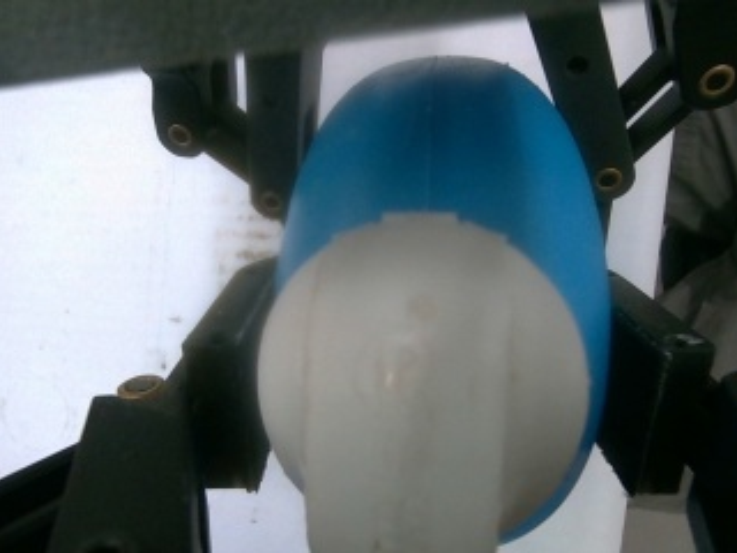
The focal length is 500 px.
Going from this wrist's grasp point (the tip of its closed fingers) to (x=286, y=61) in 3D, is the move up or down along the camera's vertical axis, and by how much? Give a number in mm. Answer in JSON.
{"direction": "up", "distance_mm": 38}

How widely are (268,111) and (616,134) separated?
0.174 ft

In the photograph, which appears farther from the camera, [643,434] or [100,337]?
[100,337]

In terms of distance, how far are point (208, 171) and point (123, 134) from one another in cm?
6.5

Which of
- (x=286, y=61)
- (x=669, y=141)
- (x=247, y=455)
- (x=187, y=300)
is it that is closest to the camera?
(x=286, y=61)

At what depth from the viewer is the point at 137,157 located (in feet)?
1.078

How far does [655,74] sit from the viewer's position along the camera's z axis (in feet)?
0.234

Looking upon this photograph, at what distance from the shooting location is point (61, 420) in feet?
1.106

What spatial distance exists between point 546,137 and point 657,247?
0.802 ft

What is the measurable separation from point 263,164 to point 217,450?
52mm

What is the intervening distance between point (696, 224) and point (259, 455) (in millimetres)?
453

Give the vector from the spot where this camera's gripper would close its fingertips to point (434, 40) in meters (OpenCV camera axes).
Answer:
(0.029, -0.150, 0.187)

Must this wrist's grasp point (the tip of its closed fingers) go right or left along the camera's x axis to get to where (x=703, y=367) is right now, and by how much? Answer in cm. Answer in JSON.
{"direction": "right", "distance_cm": 4.4}

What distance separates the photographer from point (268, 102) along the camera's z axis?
2.98 inches

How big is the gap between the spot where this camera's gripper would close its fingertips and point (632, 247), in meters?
0.223

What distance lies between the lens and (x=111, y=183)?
0.331m

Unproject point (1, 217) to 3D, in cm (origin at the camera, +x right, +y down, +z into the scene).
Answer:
(-25.3, -4.0, 34.4)

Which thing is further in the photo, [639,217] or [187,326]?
[187,326]

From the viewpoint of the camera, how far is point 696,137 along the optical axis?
381mm

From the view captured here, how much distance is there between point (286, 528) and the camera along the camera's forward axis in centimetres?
31.4

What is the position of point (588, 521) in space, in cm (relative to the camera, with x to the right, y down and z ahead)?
(12.8, 14.3, 28.7)

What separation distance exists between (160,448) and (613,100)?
0.267 feet

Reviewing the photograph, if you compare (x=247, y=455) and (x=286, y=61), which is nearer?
(x=286, y=61)

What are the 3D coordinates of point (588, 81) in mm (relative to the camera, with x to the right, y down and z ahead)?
(31, -27, 69)

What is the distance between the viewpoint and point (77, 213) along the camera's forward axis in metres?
0.335

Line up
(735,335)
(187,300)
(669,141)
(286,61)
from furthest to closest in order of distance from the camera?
(735,335), (187,300), (669,141), (286,61)

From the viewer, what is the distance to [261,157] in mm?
82
